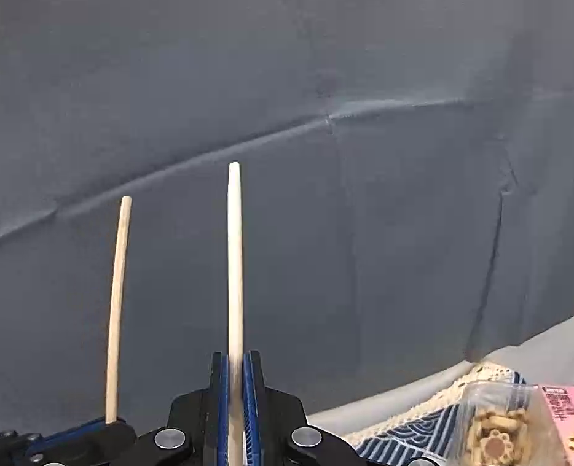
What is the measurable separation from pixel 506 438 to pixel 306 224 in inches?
11.26

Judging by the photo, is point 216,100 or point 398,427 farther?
point 398,427

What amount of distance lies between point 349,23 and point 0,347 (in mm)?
421

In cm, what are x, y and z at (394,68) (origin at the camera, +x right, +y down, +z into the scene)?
(8.2, -12.0, 25.1)

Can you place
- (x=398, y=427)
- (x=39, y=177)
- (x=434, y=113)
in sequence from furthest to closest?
(x=398, y=427)
(x=434, y=113)
(x=39, y=177)

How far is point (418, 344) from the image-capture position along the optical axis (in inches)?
14.81

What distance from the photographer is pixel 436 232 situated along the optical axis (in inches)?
12.49

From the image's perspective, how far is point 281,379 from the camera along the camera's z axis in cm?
36.0

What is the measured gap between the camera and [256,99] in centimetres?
24.4

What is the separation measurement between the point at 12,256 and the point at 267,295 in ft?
0.717

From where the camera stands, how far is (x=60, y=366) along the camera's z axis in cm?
30.5

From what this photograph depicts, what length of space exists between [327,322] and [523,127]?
26.2 centimetres

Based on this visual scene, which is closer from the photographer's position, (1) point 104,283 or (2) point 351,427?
(1) point 104,283

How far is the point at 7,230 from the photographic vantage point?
241 millimetres

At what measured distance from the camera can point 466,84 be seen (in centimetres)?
26.5

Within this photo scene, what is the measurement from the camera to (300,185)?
0.901ft

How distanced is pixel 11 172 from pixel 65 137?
0.177 feet

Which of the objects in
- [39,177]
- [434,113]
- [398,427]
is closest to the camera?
[39,177]

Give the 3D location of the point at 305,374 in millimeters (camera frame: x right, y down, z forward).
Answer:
(21, 142, 363)

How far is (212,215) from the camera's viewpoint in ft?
0.891

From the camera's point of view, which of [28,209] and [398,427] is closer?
[28,209]

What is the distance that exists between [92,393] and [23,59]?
0.323m

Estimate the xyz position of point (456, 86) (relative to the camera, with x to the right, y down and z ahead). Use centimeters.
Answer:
(13.7, -11.7, 26.4)
